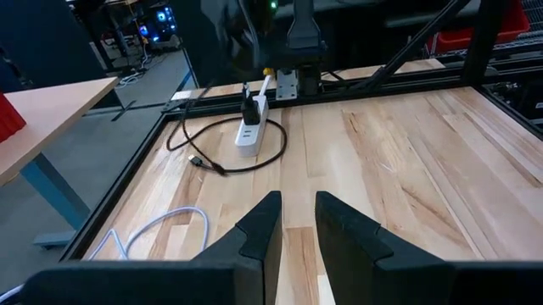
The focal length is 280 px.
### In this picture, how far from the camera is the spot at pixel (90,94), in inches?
From where the picture was taken, the spot at pixel (90,94) is about 43.9 inches away.

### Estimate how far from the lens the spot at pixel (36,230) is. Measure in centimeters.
In this image, the depth of the spot at pixel (36,230) is roughly 166.2 centimeters.

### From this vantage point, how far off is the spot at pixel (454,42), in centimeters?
The range from the camera to the spot at pixel (454,42) is 176.2 centimeters.

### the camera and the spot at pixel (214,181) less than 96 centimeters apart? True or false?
True.

